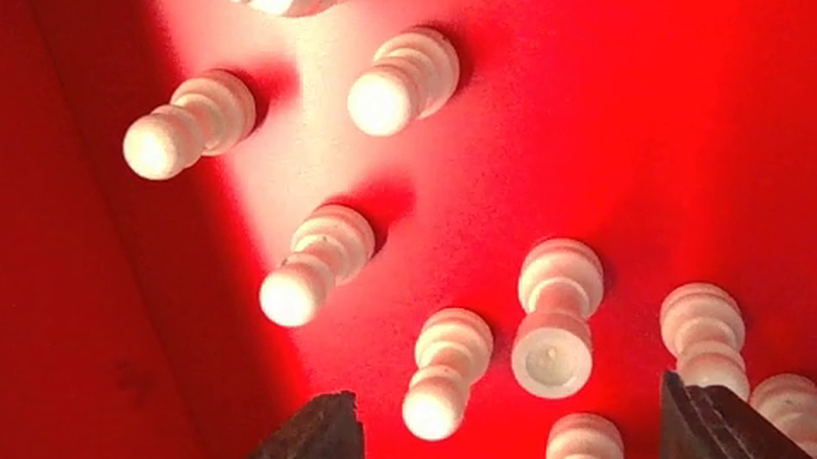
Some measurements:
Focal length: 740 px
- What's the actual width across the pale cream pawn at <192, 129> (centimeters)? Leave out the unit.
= 1
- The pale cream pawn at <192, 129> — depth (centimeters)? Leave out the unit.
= 13
